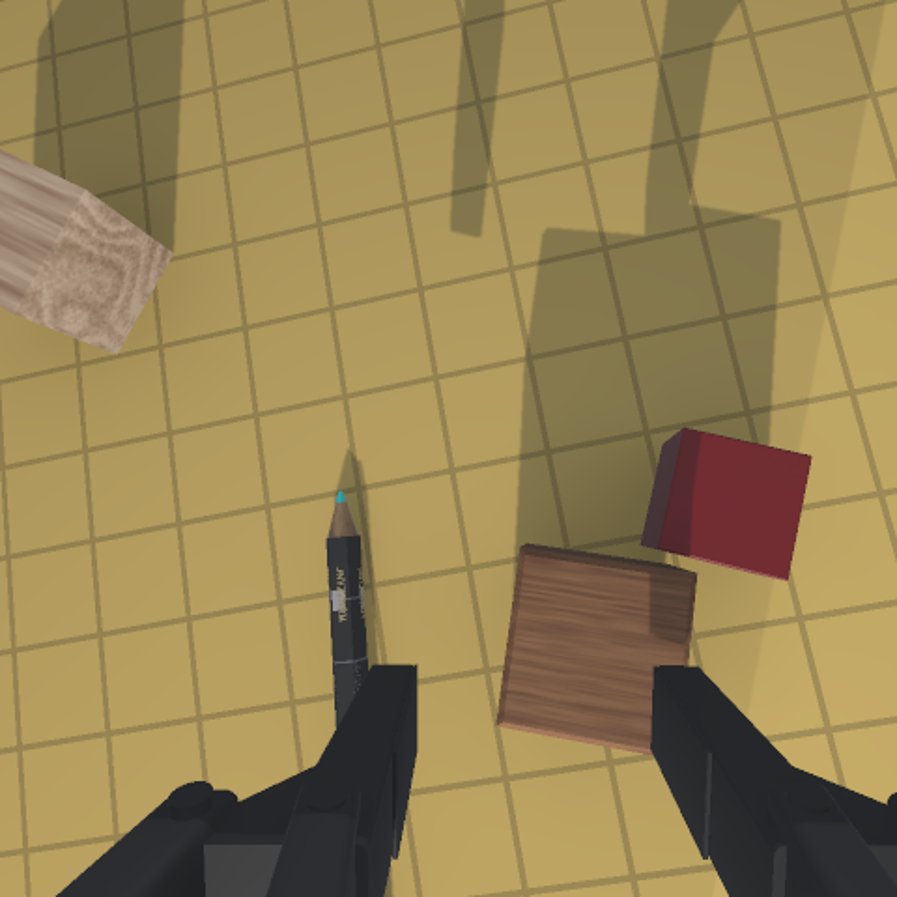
Operator: Tell me if the spot at pixel x=350, y=283 is further right than the fingers. Return a boolean.
Robot: false
Operator: How much further along its pointing direction must the tool tip go to reach the level of the pencil in m?
Robot: about 0.046 metres
Operator: The block at x=727, y=503 vs. the cube at x=591, y=643 — which is nearer the gripper?
Robot: the cube
Operator: tcp to the spot at pixel x=350, y=283 along the approach axis, how far
(in m)
Robot: about 0.075 metres
Operator: Where is the block at x=42, y=249 relative to my fingertips, in my own frame in m?
Robot: 0.116 metres to the left; 0.091 metres up; 0.048 metres forward
Operator: How far left or right should I steer the arm to line up with the pencil in m?
Robot: 0.044 metres to the left
Operator: What is the lateral distance, with direction, from the gripper tips to the spot at pixel x=251, y=320 in m?
Robot: 0.077 metres to the left
Operator: Tell me how much farther the gripper must advance to line up with the spot at pixel x=251, y=320. (in m)
Robot: about 0.076 metres
